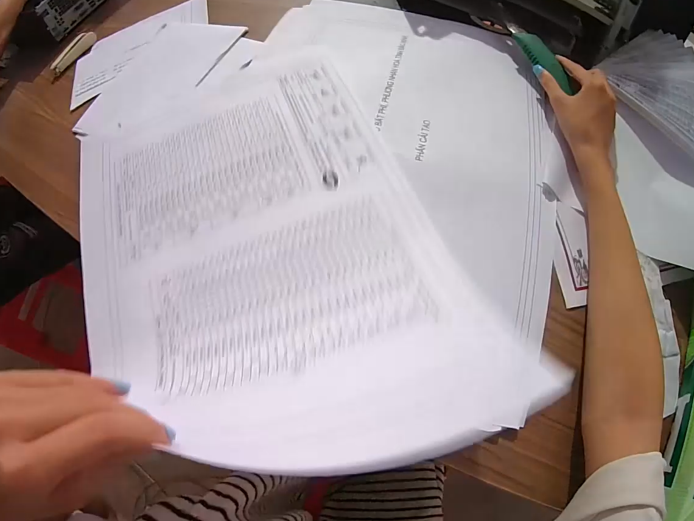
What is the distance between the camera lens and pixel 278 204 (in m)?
0.29

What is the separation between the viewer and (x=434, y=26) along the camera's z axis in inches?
15.34

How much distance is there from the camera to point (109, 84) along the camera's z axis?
1.255 feet

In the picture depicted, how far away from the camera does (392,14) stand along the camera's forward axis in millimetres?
397

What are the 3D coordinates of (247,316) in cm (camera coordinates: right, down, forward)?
(-6.9, 3.8, 25.3)

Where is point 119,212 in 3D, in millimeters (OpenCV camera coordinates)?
(-214, -47, 309)

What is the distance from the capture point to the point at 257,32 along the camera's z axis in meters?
0.39

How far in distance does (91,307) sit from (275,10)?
418 mm

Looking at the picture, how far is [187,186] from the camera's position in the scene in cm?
31.1

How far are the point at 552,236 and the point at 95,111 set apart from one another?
515 mm

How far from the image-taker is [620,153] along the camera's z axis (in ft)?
0.99

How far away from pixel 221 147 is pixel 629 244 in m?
0.36

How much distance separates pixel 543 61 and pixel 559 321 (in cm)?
26.7

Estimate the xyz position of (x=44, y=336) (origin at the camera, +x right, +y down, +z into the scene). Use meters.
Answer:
(-0.956, 0.240, 0.896)

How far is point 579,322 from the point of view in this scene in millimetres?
259

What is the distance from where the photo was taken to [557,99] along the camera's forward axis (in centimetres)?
29.6
